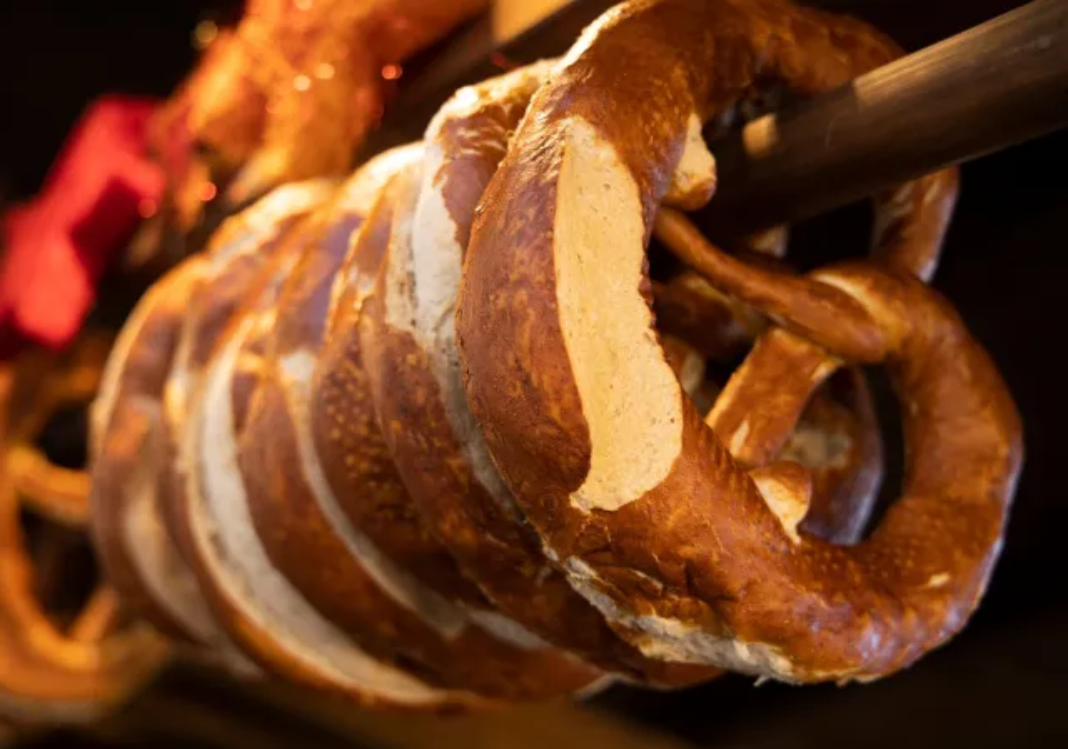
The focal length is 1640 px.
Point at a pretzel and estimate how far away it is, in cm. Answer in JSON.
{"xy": [324, 517], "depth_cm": 44.0}
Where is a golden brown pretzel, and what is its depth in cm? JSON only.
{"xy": [441, 399], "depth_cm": 38.8}
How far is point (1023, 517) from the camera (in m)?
0.636
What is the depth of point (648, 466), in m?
0.345
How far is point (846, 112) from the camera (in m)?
0.375
